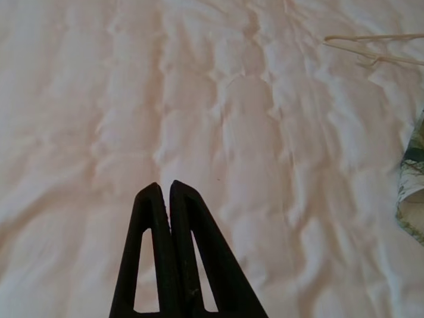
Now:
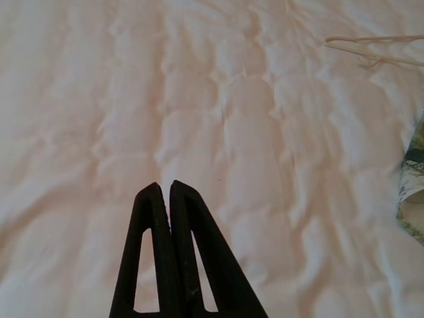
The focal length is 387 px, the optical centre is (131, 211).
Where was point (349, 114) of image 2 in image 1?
[348, 113]
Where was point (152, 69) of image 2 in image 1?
[150, 68]
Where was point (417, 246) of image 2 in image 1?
[416, 246]
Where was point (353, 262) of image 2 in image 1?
[352, 262]
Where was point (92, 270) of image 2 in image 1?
[90, 270]
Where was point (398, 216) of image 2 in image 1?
[397, 216]
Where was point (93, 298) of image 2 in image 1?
[92, 299]
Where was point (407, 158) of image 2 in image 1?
[406, 157]
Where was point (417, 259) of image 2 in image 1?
[416, 259]
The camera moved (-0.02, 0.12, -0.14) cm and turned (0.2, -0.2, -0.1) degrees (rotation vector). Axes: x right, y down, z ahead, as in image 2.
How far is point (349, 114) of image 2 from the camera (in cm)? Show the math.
In image 1: (348, 113)
Lens distortion: small
Corrected for the turn = (348, 113) rotated by (-0.2, 0.2, 0.1) degrees = (350, 115)
Shift in x = 350 - 349 = 1 px, too small to triangulate
Estimated depth ~ 42.8 cm
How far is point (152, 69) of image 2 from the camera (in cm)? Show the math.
In image 1: (150, 68)
Lens distortion: small
Corrected for the turn = (150, 68) rotated by (-0.2, 0.2, 0.1) degrees = (152, 70)
Shift in y = 70 - 69 = 1 px, too small to triangulate
Estimated depth ~ 46.1 cm
